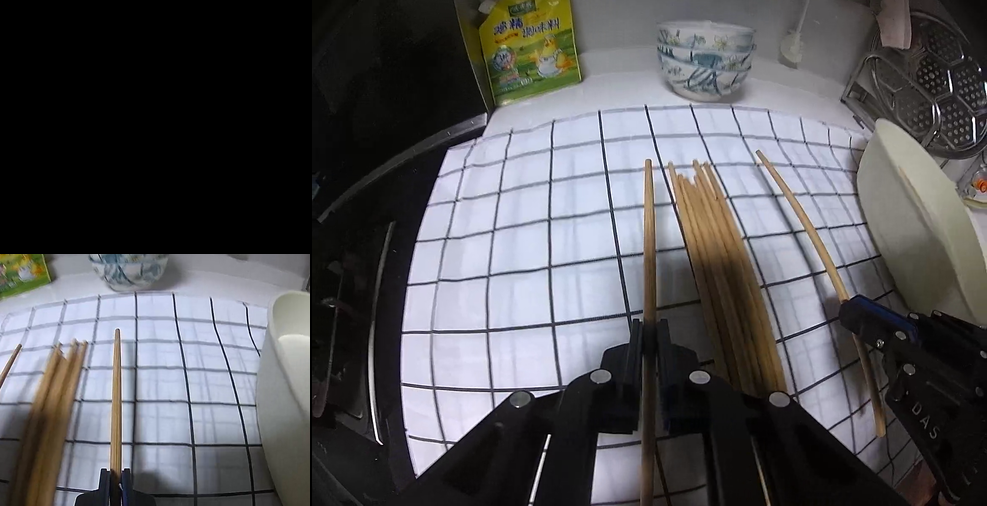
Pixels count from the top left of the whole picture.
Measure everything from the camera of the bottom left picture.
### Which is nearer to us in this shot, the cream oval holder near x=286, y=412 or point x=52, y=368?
the cream oval holder near x=286, y=412

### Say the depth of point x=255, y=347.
about 0.244 m

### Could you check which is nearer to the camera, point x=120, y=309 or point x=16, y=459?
point x=16, y=459

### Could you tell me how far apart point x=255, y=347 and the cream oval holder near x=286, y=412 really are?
about 0.151 m

